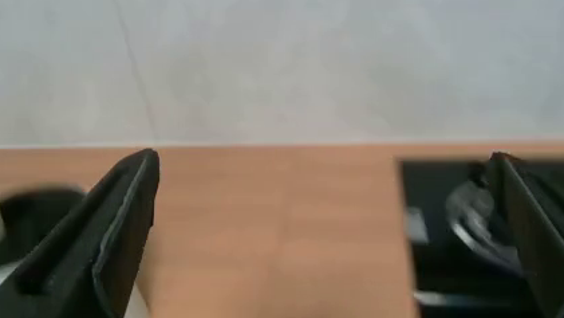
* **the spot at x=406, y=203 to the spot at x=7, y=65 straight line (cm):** 84.9
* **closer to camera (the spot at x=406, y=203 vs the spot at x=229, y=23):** spot at x=406, y=203
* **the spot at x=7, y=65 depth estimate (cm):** 93.1
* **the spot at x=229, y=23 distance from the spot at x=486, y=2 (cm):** 46.1
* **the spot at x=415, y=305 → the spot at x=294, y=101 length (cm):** 49.2
